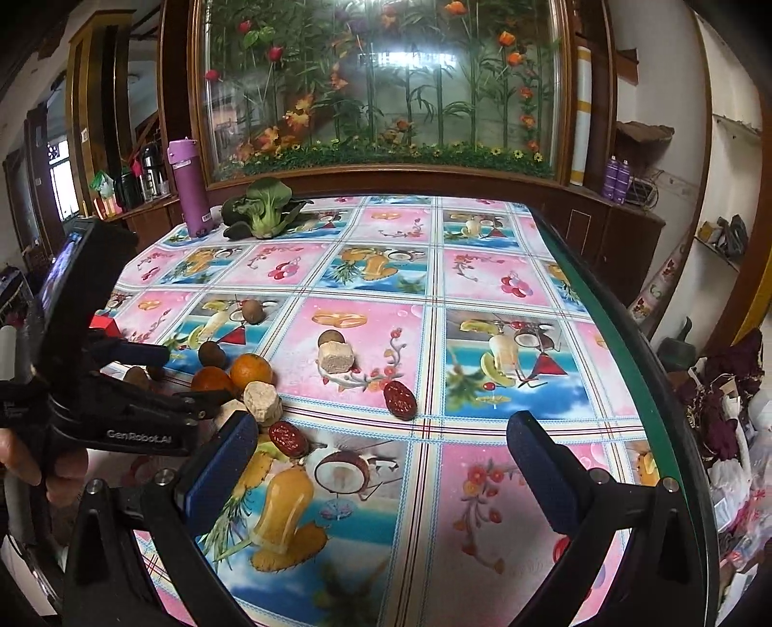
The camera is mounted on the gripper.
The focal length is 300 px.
Operator: In image coordinates, must the purple bottle move up or down to reach the date?
Robot: Down
Operator: Look at the leafy green vegetable: is the date to its left or its right in the photo?
Robot: Right
Operator: In the photo, is the purple bottle right or left of the date?
Robot: Left
Operator: Would you say the purple bottle is farther from the viewer than the date, or closer to the viewer?
Robot: Farther
Operator: The date is the destination. Which way should the orange at <210, 379> be pushed: left or right?
Robot: Right
Operator: To get to the date, which way along the depth axis does the leafy green vegetable move, closer to the camera or farther from it?
Robot: Closer
Operator: Is the orange at <210, 379> farther from the camera than the leafy green vegetable? Answer farther if so, closer if not.
Robot: Closer
